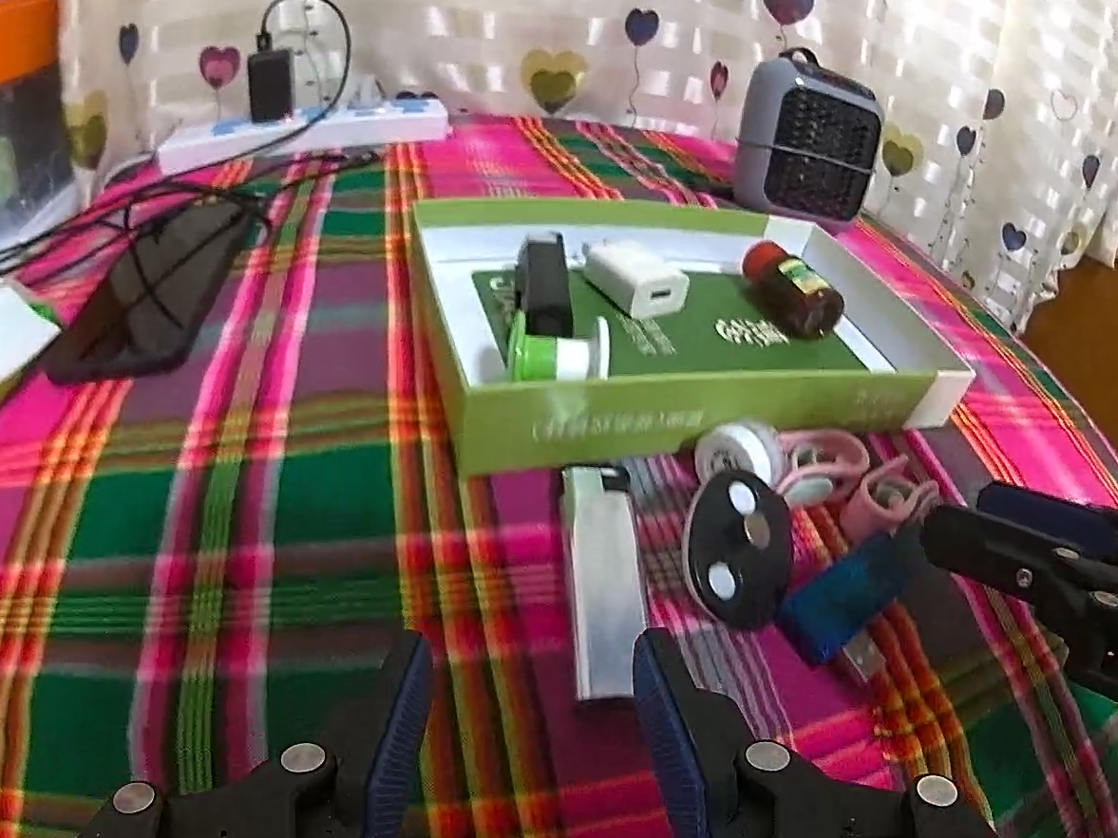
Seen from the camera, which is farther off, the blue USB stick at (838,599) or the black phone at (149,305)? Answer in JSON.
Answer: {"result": "black phone"}
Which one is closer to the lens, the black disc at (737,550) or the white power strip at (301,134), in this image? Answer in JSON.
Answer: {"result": "black disc"}
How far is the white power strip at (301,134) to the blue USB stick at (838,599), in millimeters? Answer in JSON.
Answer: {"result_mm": 489}
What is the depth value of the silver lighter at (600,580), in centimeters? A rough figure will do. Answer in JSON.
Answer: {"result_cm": 15}
